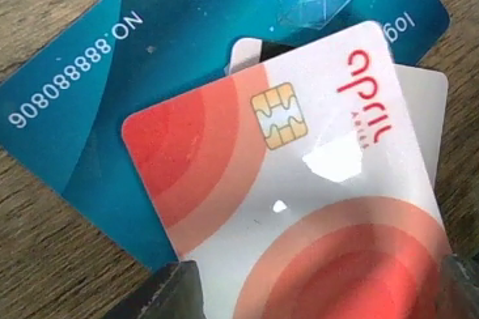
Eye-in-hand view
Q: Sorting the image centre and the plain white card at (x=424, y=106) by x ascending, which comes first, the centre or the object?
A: the centre
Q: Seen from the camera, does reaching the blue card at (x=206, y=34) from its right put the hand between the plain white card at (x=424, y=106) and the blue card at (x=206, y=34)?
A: yes
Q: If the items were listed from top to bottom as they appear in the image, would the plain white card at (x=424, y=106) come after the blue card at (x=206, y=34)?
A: yes
